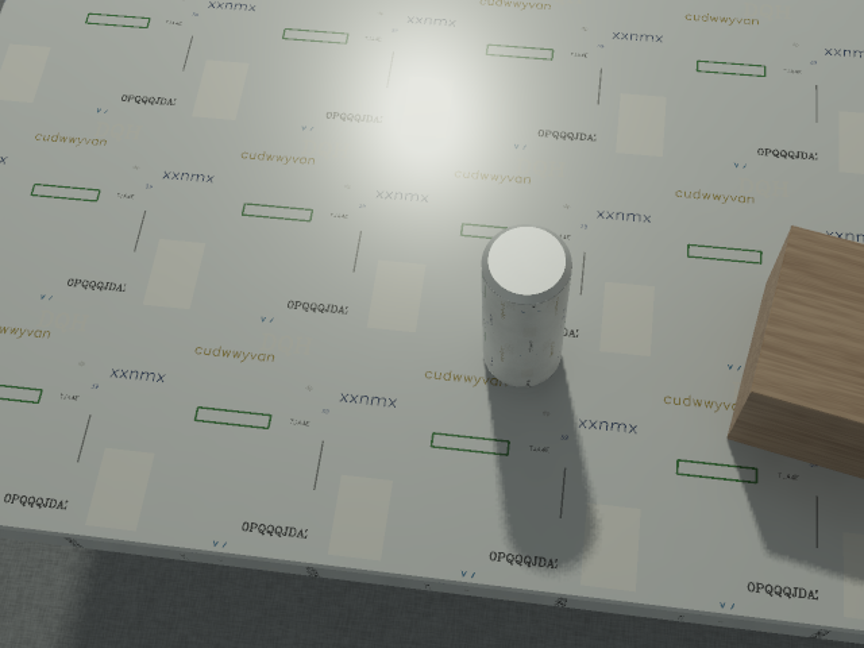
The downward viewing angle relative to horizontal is 65 degrees.
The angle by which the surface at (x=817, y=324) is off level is 0 degrees.
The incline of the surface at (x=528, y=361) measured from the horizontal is 90 degrees.
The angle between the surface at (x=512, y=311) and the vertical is 0 degrees.
